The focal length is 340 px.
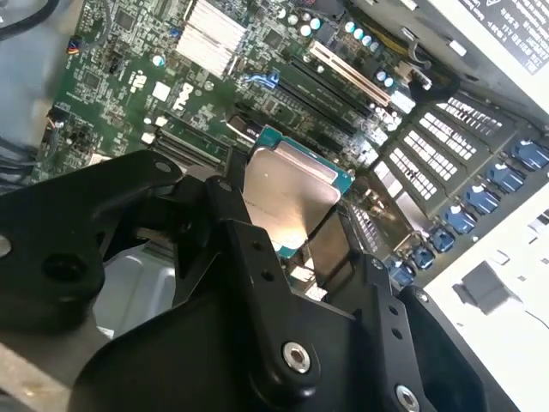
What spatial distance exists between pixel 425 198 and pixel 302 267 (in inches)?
6.43

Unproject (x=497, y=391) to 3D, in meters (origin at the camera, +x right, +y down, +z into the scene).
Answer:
(0.056, 0.047, 0.084)

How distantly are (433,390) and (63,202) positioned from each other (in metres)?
0.105

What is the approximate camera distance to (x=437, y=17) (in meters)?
0.158

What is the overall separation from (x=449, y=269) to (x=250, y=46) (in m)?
0.230

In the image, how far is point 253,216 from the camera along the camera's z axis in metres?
0.150

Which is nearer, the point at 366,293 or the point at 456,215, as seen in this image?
the point at 366,293

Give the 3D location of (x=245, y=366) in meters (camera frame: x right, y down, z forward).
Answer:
(-0.005, 0.030, 0.063)

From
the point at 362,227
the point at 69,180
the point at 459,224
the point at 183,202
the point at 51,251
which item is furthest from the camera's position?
the point at 362,227

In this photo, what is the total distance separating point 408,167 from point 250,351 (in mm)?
275

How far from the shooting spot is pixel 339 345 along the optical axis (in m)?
0.078

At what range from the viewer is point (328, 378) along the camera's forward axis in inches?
2.67

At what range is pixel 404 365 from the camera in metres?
0.073

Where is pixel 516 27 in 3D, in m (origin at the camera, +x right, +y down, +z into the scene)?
(0.109, -0.080, 0.151)

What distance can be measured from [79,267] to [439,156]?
0.905 ft

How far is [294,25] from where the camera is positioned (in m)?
0.275

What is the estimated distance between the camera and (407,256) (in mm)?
273

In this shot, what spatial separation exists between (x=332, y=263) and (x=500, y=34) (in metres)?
0.130

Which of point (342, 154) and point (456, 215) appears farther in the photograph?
point (342, 154)

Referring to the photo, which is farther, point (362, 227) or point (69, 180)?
point (362, 227)

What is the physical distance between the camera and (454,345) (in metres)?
0.093

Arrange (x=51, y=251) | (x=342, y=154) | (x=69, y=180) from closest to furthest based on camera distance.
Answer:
(x=51, y=251) < (x=69, y=180) < (x=342, y=154)

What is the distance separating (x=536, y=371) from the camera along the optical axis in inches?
25.41
